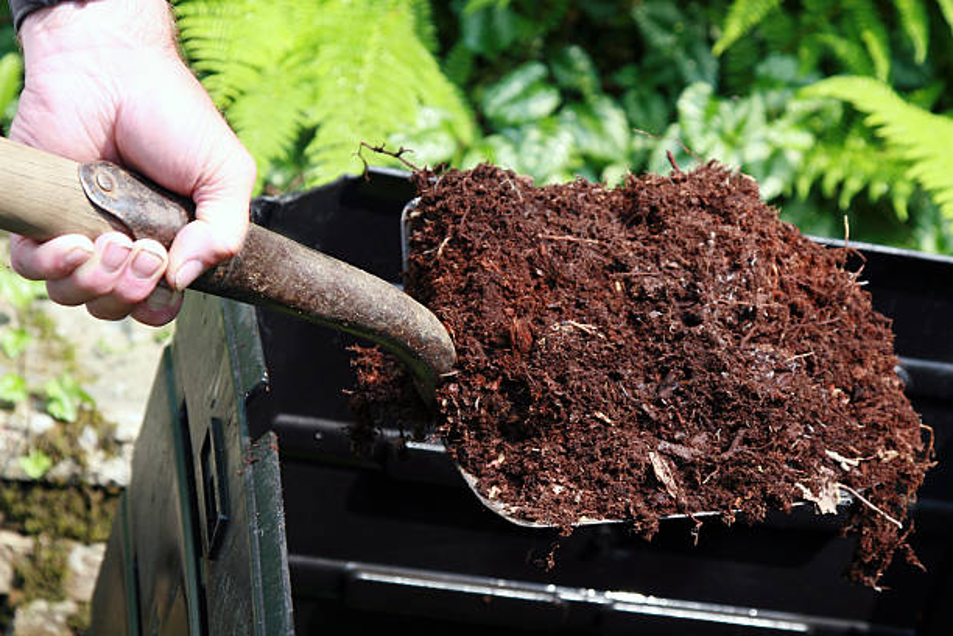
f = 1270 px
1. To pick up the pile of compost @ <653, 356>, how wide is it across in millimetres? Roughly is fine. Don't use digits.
Two hundred twelve millimetres
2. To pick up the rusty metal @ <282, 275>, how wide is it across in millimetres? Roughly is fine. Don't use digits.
Thirty-four millimetres
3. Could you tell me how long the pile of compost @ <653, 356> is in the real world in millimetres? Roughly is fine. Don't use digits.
Three hundred eighteen millimetres
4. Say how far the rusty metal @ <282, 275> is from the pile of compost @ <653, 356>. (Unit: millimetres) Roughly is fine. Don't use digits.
Two hundred twenty-eight millimetres
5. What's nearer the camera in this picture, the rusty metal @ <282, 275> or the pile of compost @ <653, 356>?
The rusty metal
